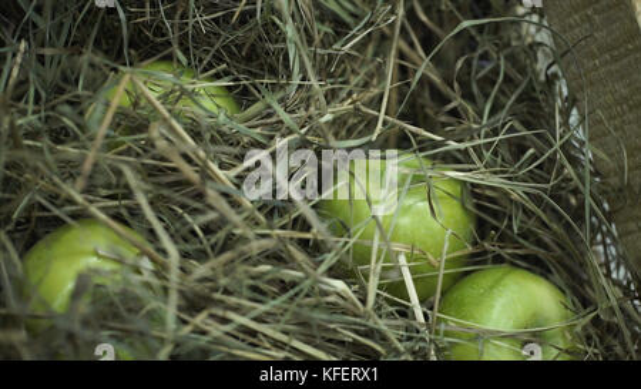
Query: open gripper how much for the partially buried apple at [409, 225], in inches?
Result: 3.0 inches
